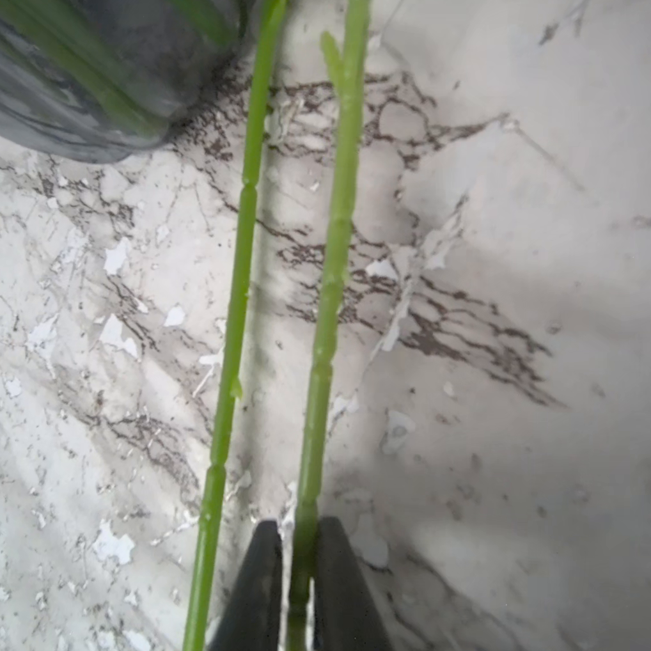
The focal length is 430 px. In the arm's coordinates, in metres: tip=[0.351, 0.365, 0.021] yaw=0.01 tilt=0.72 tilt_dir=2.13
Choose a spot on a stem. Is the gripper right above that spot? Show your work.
Stem: pixel (318, 413)
Spot straight below the gripper: (291, 545)
Offset right in the image ≈ 0.006 m
Offset up in the image ≈ 0.028 m
Image right, in the arm's axes = (cos(yaw), sin(yaw)) = (cos(0.01), sin(0.01)) = (1.000, 0.010)
Image up, in the arm's axes = (-sin(yaw), cos(yaw)) = (-0.010, 1.000)
Move = offset right × image right + offset up × image up = 0.006 × (1.000, 0.010) + 0.028 × (-0.010, 1.000) = (0.006, 0.028) m
New position = tip + move = (0.351, 0.365) + (0.006, 0.028) = (0.357, 0.393) m
Length of the move = √(0.006² + 0.028²) = 0.029 m
Lined up (within 0.02 m)? 0.029 ≥ 0.02, so no
